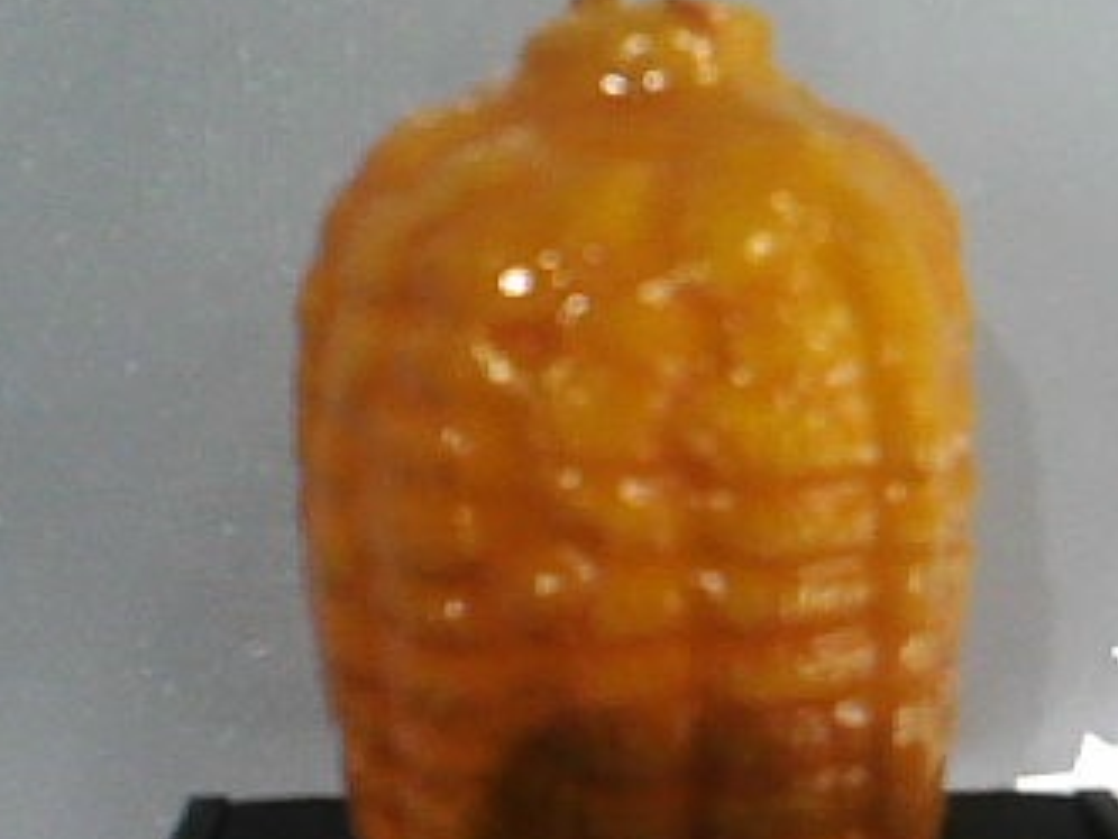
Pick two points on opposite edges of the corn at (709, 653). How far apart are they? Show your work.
Physical span ≈ 3.7 cm
Edge pixels: (324, 653), (954, 653)
Span in pixels = 954 − 324 = 630 px
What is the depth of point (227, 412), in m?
0.133
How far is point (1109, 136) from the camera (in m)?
0.126
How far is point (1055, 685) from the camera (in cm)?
13.7
